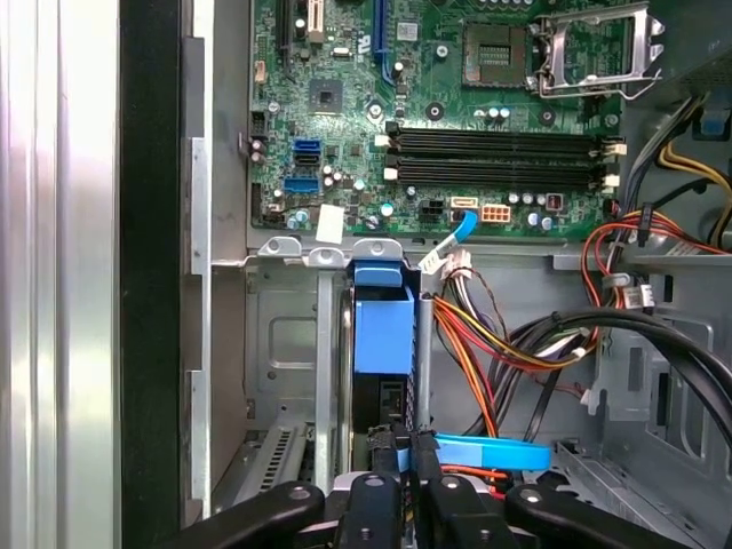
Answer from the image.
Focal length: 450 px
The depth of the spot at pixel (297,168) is 29.9 cm.
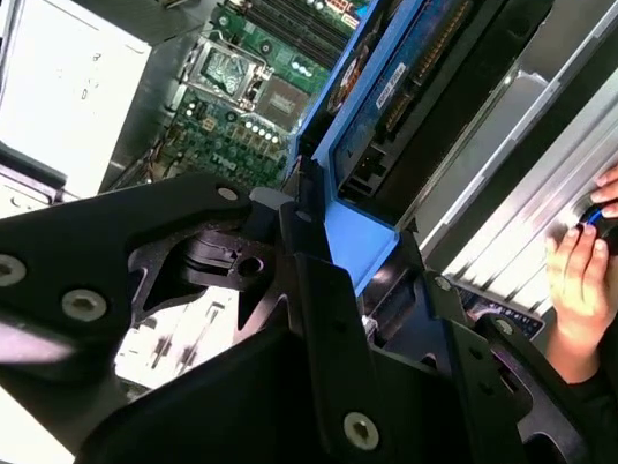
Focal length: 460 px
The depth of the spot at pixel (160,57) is 33.4 cm.
